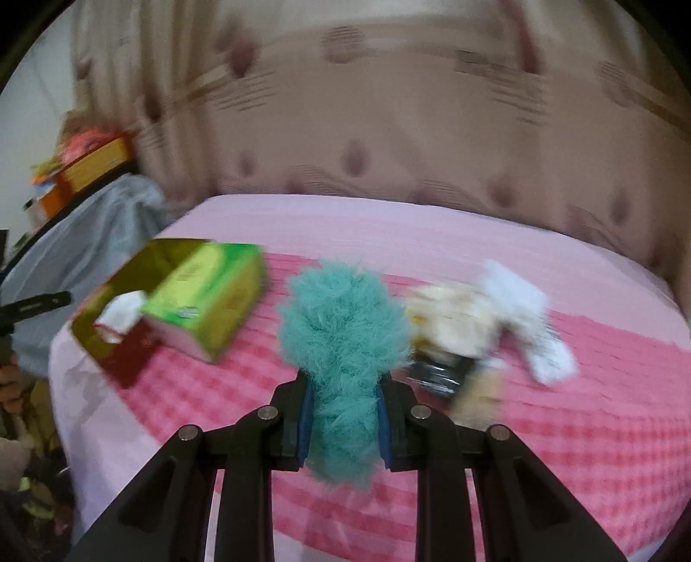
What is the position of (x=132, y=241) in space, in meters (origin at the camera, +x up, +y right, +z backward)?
(0.182, -0.768, -0.725)

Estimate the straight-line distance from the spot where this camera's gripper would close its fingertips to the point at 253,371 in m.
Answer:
0.146

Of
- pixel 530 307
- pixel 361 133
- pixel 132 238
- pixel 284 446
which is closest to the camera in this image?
pixel 284 446

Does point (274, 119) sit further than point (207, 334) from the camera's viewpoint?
Yes

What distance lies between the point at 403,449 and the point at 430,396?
0.135m

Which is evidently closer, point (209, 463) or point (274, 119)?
point (209, 463)

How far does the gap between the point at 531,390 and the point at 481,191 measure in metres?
0.338

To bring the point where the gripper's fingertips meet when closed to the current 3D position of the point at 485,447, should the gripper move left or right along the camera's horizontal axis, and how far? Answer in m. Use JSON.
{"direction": "right", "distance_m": 0.040}

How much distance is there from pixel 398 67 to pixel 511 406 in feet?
1.577

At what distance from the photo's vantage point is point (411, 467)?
6.4 centimetres

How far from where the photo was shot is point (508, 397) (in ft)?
0.635

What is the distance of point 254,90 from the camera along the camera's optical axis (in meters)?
0.413

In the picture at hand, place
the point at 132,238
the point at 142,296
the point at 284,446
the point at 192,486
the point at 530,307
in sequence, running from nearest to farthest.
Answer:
the point at 192,486 < the point at 284,446 < the point at 530,307 < the point at 142,296 < the point at 132,238

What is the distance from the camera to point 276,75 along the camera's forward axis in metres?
0.379

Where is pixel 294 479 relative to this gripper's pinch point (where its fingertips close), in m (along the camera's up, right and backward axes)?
(-0.104, -0.039, -0.031)

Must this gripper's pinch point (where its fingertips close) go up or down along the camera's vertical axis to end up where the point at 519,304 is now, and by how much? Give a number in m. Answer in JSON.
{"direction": "up", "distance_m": 0.024}

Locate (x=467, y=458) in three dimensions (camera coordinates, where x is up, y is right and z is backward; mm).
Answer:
(-49, 36, -61)

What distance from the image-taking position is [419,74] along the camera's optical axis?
30.5 cm

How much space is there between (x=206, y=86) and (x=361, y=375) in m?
0.696

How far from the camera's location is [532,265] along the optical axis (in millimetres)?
322

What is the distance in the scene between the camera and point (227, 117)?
1.571 ft

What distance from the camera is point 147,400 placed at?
207 millimetres

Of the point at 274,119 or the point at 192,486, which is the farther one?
the point at 274,119

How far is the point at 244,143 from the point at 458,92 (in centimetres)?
46.7

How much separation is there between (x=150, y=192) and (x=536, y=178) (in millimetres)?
1155

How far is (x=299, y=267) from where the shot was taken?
0.354 metres

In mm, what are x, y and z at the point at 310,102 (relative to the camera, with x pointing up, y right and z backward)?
(355, -65, -407)
